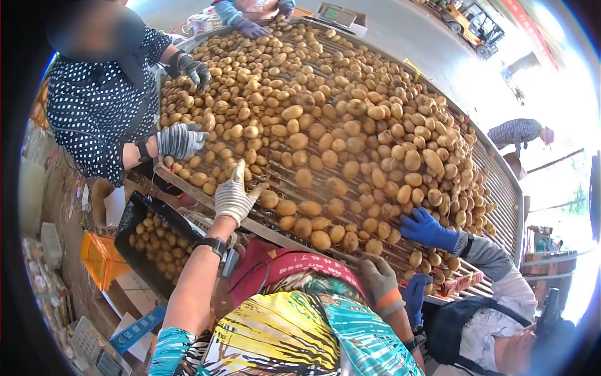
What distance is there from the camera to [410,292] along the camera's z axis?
45.2cm

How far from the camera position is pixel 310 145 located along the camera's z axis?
0.585 meters

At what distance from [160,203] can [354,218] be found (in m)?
0.754

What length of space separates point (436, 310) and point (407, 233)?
12.78 inches

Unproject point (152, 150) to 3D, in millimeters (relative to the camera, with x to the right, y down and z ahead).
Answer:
(-377, -117, 330)

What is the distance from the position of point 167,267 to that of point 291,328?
2.216ft

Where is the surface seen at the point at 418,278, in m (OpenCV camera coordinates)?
(0.303, 0.221, 0.447)

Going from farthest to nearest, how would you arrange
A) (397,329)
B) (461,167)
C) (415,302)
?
(461,167) > (415,302) > (397,329)

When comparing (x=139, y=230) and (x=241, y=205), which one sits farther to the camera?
(x=139, y=230)

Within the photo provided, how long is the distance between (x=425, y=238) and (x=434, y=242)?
33 millimetres

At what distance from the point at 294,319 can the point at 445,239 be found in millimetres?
484

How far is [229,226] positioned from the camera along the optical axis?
0.387 metres

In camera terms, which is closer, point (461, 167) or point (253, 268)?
point (253, 268)

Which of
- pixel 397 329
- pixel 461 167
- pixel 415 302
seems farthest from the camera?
pixel 461 167

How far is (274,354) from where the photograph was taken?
14.9 centimetres

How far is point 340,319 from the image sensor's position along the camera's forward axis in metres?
0.229

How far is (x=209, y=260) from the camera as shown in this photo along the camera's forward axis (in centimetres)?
30.7

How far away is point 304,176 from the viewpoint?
0.533m

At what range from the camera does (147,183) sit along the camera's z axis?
104.1 centimetres

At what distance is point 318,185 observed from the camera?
1.847 ft

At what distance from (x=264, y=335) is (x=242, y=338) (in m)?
0.026

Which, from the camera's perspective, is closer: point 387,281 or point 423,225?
point 387,281

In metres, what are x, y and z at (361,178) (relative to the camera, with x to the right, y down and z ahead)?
(0.160, -0.067, 0.591)
